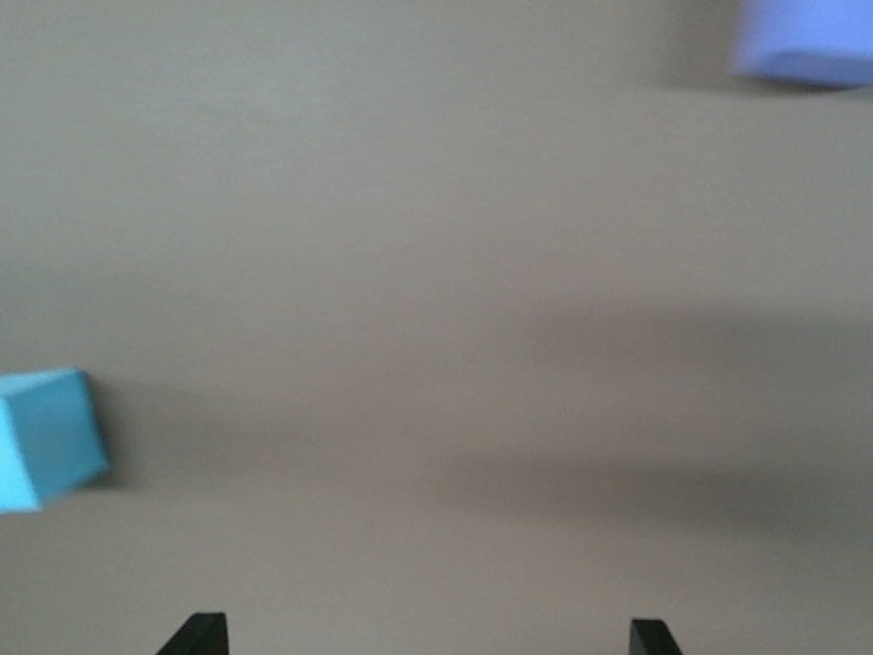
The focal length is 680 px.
[INFO] lateral gap to the purple block at [854, 20]: right 15.5 cm
[INFO] claw alignment to the blue block at [9, 442]: left 22.8 cm, then up 0.8 cm
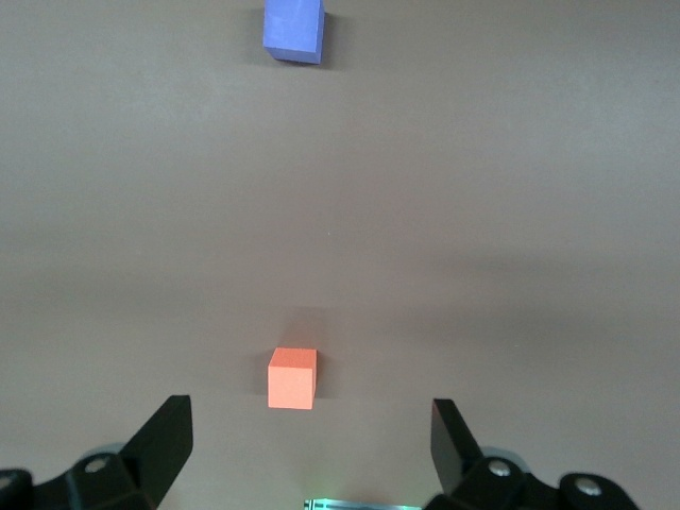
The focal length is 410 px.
[INFO] lateral gap to the orange block at [292, 378]: left 5.4 cm
[INFO] claw alignment to the purple block at [292, 29]: left 4.1 cm, then up 27.4 cm
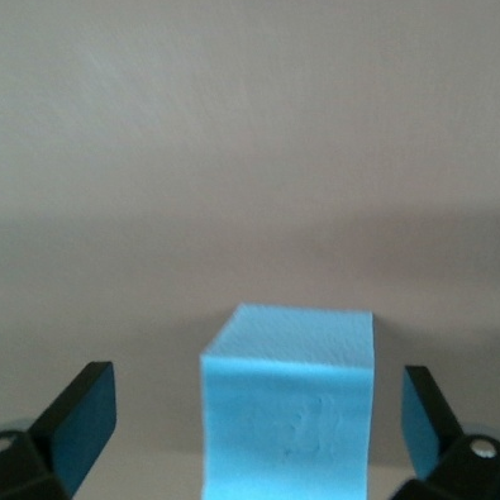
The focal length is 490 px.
[INFO] lateral gap to the blue block: right 0.8 cm
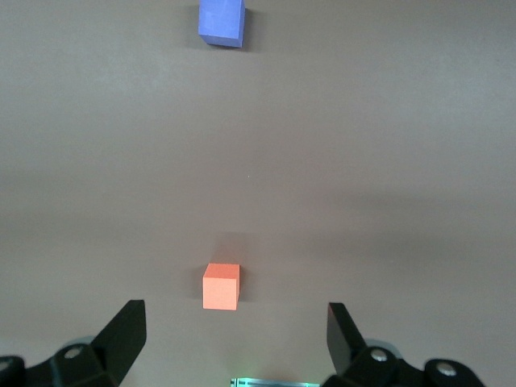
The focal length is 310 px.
[INFO] lateral gap to the orange block: left 5.5 cm
